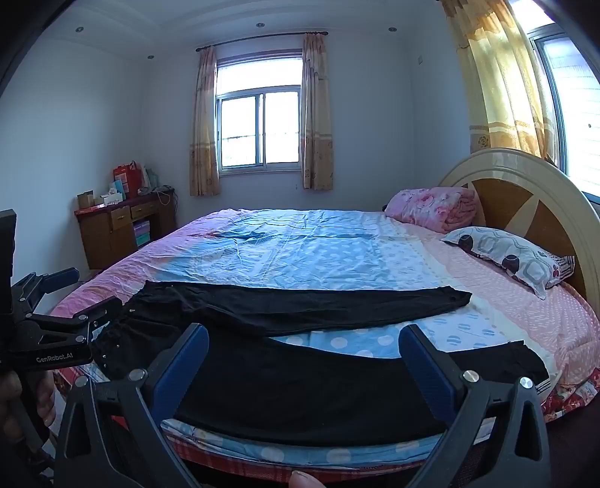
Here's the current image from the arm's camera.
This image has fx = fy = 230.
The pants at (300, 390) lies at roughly thirty centimetres from the camera.
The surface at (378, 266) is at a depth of seventy-two centimetres.
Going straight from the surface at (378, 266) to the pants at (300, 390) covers fifty-two centimetres.
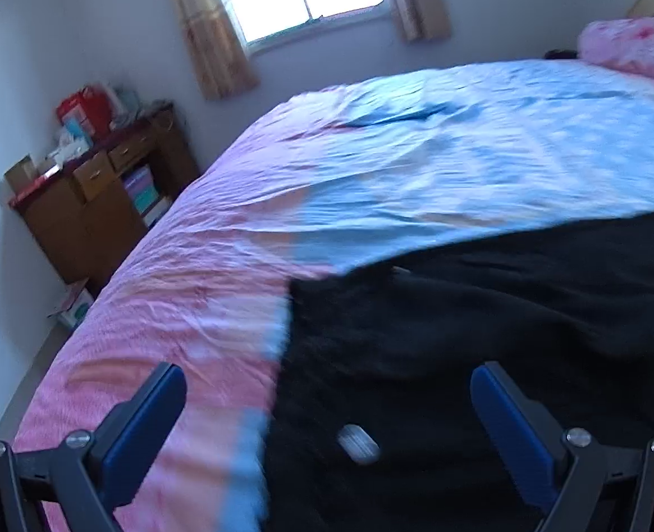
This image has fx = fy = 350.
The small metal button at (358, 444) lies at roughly seventeen centimetres from the camera.
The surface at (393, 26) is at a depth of one hundred seventy centimetres.
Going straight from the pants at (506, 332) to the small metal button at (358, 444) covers eleven centimetres.
